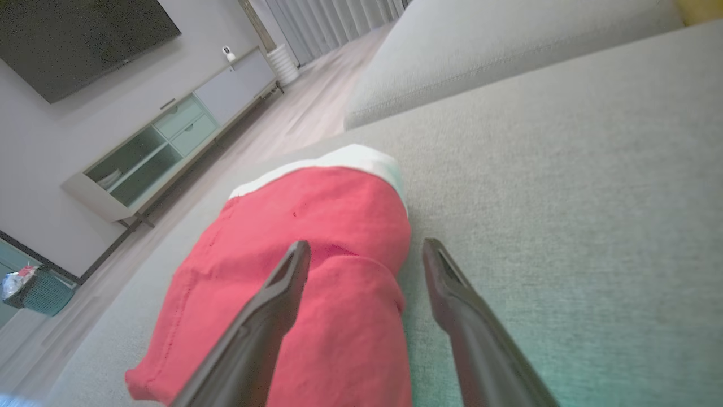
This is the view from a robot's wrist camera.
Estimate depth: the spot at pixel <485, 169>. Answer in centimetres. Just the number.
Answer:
19.2
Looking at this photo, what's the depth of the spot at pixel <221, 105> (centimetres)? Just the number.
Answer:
229.8
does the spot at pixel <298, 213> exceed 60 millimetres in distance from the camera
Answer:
Yes
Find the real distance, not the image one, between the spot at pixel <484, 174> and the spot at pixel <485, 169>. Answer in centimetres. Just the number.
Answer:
0.5
